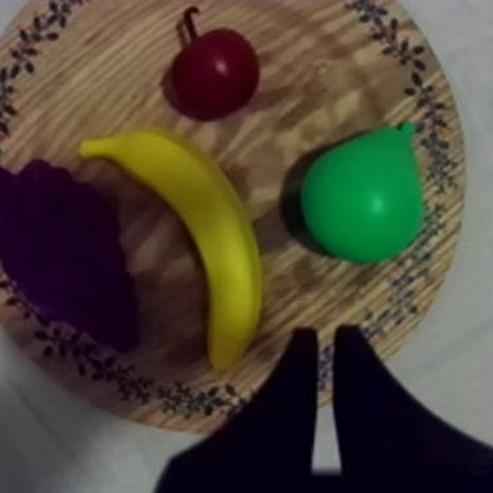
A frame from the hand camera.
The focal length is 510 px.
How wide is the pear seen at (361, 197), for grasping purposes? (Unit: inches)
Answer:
2.6 inches.
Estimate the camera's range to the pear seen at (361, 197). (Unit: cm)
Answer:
26.0 centimetres.
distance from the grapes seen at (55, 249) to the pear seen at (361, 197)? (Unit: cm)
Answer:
15.9 centimetres.
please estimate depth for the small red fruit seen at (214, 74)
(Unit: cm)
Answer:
25.2 centimetres.
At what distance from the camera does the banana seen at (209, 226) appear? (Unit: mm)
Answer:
266 millimetres.
